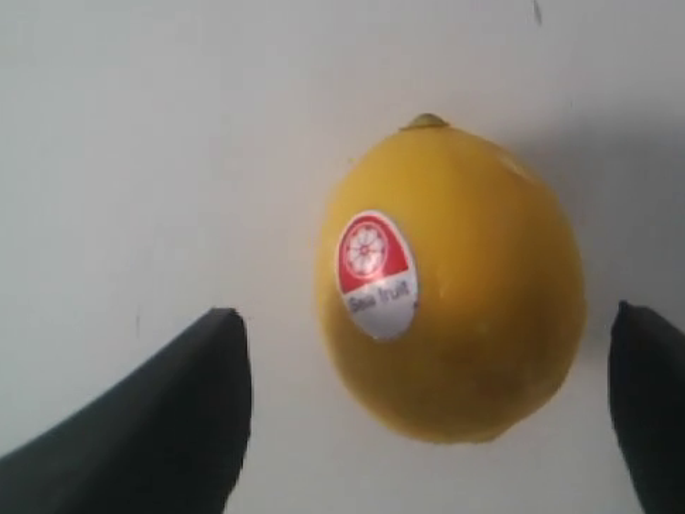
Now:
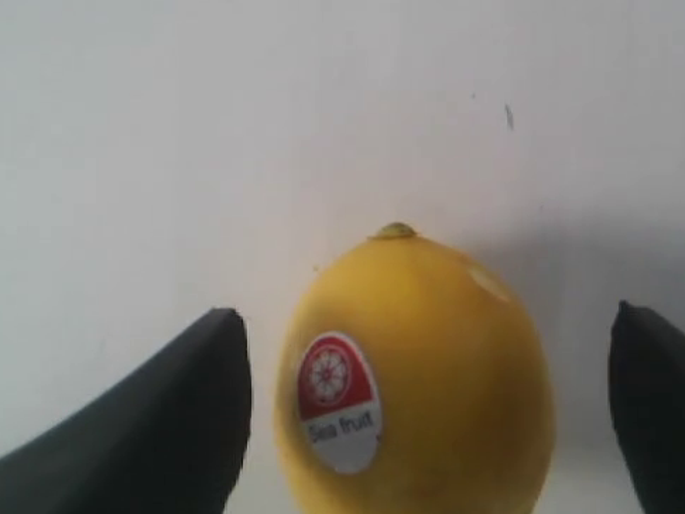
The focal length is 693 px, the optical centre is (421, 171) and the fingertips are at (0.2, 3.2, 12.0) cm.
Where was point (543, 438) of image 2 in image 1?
[574, 311]
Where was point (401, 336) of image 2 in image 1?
[435, 213]
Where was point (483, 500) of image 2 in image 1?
[516, 366]
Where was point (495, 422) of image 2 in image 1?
[526, 294]
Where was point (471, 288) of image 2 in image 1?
[501, 173]
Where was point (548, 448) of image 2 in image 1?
[580, 319]
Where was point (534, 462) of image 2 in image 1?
[565, 332]
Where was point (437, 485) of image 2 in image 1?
[471, 351]
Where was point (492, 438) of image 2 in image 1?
[524, 308]
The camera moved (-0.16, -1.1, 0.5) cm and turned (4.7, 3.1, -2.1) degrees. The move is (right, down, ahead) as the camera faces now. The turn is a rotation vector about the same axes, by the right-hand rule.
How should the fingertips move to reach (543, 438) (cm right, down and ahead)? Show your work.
In image 1: (574, 311)
Lens distortion: small
Without the rotation = (574, 311) rotated by (-4.7, -3.1, 2.1) degrees = (531, 374)
Disparity in y = 374 − 438 = -64 px
Pixels from centre = 374 − 171 = 203 px
Depth = (focal length × move down − pixels from centre × move ahead) / disparity = (693 × (-1.1) − 203 × 0.5) / (-64) = (-762.3 − 101.5) / (-64) = -863.8 / (-64) = 13.5 cm
Right of the camera = (x − centre x) × depth / focal length = (543 − 421) × 13.5 / 693 = 2.4 cm
Down from the camera = (y − centre y) × depth / focal length = (438 − 171) × 13.5 / 693 = 5.2 cm
From the fingertips = (right, down, depth) − fingertips = (2.4, 5.2, 13.5) − (0.2, 3.2, 12.0) = (2.2, 2.0, 1.5) cm
If I closed now, would that point be between the fingertips? no
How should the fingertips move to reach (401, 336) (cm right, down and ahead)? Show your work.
In image 1: (435, 213)
Lens distortion: small
Without the rotation = (435, 213) rotated by (-4.7, -3.1, 2.1) degrees = (395, 270)
Disparity in y = 270 − 336 = -66 px
Pixels from centre = 270 − 171 = 99 px
Depth = (focal length × move down − pixels from centre × move ahead) / disparity = (693 × (-1.1) − 99 × 0.5) / (-66) = (-762.3 − 49.5) / (-66) = -811.8 / (-66) = 12.3 cm
Right of the camera = (x − centre x) × depth / focal length = (401 − 421) × 12.3 / 693 = -0.4 cm
Down from the camera = (y − centre y) × depth / focal length = (336 − 171) × 12.3 / 693 = 2.9 cm
From the fingertips = (right, down, depth) − fingertips = (-0.4, 2.9, 12.3) − (0.2, 3.2, 12.0) = (-0.6, -0.3, 0.3) cm
If I closed now, would that point be between the fingertips? yes
